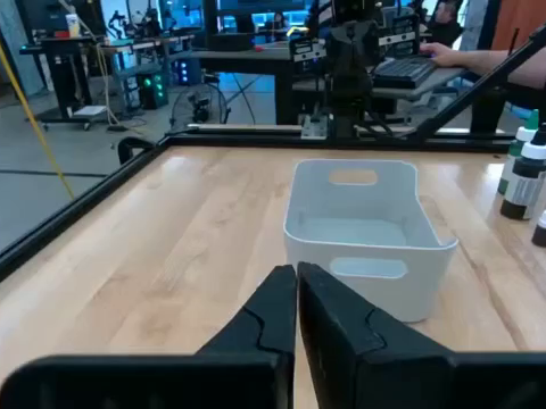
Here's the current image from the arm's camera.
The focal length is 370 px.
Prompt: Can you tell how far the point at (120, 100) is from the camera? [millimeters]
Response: 4042mm

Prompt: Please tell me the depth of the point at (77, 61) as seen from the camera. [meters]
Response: 3.747m

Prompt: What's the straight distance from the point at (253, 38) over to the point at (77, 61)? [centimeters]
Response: 330.4cm

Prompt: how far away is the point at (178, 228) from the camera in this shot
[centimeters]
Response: 47.5cm

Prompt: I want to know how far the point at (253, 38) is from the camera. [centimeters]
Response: 125.6cm

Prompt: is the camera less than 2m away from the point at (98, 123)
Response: no

